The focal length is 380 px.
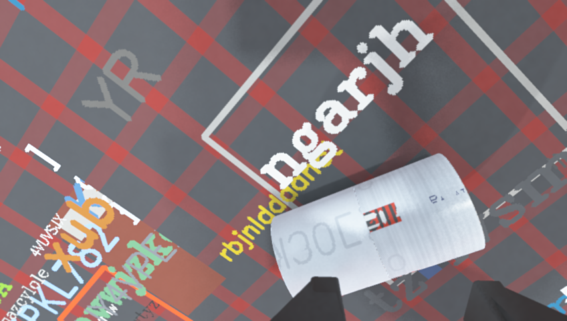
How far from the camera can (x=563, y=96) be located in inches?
4.99

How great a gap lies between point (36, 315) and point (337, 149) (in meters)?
0.155

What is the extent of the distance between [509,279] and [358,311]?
0.207ft

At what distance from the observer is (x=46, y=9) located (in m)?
0.121

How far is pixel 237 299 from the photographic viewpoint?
165 millimetres

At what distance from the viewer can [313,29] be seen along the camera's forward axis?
4.76 inches

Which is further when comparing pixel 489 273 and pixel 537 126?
pixel 489 273

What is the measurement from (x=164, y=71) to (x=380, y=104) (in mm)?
74

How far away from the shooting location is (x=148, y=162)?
141mm

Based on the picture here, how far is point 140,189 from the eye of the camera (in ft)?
0.478

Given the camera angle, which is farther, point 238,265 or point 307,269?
point 238,265

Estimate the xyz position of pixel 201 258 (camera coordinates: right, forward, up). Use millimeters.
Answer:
(-34, 157, -40)

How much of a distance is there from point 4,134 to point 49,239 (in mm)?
46

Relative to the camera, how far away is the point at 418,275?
157 millimetres

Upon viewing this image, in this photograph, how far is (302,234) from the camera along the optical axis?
12.1 centimetres

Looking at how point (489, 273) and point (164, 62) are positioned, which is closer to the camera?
point (164, 62)

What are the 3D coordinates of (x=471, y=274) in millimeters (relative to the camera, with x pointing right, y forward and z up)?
(77, 156, -47)
